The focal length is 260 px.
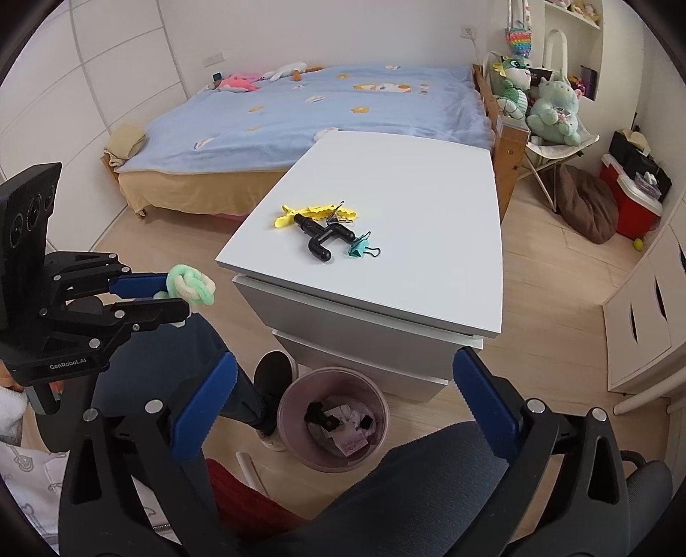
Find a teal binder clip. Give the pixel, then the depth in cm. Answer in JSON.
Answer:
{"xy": [360, 247], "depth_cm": 29.0}

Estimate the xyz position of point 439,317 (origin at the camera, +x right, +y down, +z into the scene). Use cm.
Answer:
(9.1, 3.8, 23.6)

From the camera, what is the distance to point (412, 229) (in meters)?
0.307

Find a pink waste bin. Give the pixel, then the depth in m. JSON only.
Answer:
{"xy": [292, 403], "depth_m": 0.491}

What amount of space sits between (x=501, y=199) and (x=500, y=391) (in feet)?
1.864

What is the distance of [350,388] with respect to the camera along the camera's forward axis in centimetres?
56.4

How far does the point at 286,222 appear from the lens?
1.104 feet

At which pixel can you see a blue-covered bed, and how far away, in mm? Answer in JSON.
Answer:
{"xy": [326, 112], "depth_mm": 813}

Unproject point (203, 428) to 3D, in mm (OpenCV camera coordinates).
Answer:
(-49, 53, 72)

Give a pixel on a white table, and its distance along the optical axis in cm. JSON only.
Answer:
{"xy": [412, 180], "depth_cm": 36.8}

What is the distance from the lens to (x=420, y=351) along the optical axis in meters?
0.315

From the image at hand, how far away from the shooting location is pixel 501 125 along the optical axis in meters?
0.378

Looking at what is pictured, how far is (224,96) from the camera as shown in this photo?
1283 millimetres

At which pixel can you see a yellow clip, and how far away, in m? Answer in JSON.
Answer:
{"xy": [317, 211], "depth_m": 0.329}

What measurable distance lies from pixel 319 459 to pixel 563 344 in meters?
0.795

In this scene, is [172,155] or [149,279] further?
[172,155]

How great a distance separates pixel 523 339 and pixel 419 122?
2.390 feet

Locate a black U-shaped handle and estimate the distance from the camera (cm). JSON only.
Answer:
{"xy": [324, 238], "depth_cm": 30.5}

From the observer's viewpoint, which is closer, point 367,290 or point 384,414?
point 367,290

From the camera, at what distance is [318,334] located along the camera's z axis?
39.8 cm

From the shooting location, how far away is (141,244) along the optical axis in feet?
3.930

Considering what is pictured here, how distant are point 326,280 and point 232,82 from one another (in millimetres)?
1882
